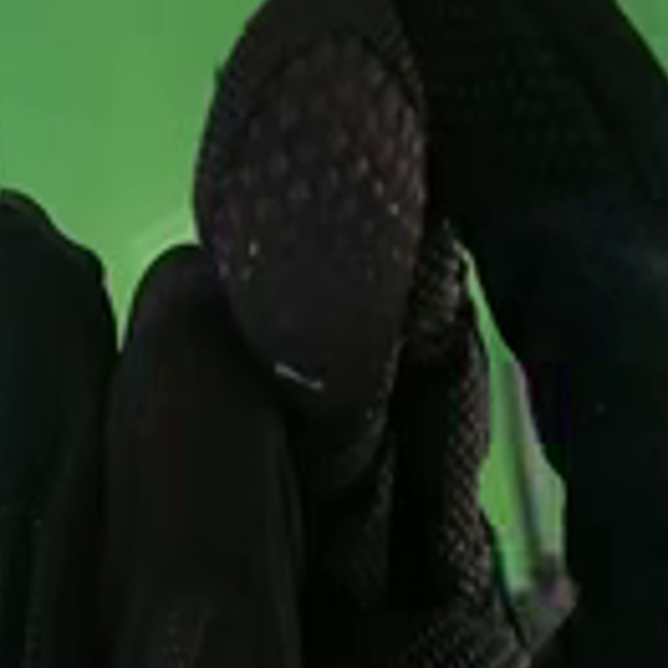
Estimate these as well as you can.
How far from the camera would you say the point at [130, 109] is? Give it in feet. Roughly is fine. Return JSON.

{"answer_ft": 4}

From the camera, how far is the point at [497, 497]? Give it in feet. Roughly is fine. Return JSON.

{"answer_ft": 5}

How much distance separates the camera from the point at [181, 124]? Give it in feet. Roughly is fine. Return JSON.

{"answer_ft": 4}

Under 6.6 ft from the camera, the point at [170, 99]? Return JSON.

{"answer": true}

